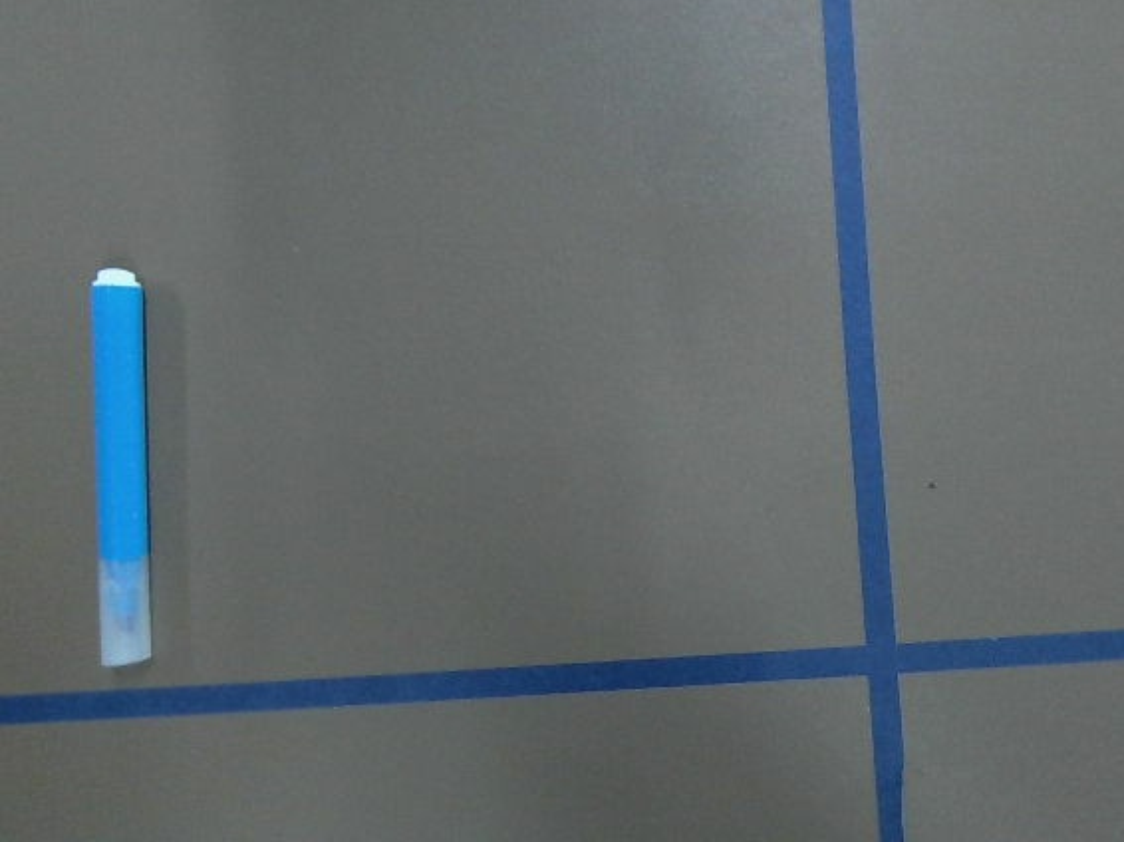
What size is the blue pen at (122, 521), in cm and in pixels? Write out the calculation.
Real size ~ 13.4 cm
Endpoints: (116, 268), (126, 663)
Size in pixels = sqrt((126 - 116)**2 + (663 - 268)**2) = 395 px
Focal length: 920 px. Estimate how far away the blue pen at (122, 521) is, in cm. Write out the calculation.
Distance = focal length * real size / size in pixels = 920 * 13.4 / 395 = 31.2 cm
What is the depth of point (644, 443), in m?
0.315
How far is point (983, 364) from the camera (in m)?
0.311
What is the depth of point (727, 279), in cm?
31.5
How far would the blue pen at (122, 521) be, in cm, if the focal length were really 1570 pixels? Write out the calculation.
Distance = focal length * real size / size in pixels = 1570 * 13.4 / 395 = 53.3 cm
